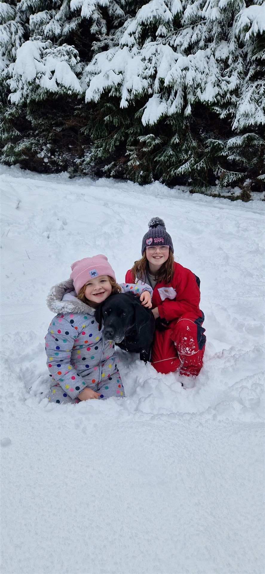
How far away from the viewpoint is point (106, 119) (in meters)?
7.22

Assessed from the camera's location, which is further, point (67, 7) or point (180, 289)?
point (67, 7)

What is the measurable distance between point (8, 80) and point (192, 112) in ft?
14.5

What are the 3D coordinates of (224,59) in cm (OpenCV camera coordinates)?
(188, -465, 631)

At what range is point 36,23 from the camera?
733cm

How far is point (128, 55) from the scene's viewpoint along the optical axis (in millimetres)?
6547

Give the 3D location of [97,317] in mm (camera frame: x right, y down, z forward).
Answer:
(-243, 209, 2133)

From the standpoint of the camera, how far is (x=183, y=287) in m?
2.49

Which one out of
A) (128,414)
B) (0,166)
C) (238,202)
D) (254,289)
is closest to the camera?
(128,414)

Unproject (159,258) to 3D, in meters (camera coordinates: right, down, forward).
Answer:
(0.22, -0.23, 2.50)

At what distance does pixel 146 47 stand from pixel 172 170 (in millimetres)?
2466

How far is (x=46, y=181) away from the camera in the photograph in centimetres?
752

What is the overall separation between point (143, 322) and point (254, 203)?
5718mm

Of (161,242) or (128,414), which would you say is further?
(161,242)

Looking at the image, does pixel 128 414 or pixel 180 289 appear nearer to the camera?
pixel 128 414

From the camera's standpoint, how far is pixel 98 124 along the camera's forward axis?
7609mm

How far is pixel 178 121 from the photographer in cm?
688

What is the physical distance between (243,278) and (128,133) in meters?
5.26

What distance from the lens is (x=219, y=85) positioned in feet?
20.7

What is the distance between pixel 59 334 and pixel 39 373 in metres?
0.56

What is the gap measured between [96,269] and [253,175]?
638 centimetres

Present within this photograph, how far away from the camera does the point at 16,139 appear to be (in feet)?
28.4

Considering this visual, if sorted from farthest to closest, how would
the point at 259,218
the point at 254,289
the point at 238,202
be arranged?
the point at 238,202, the point at 259,218, the point at 254,289
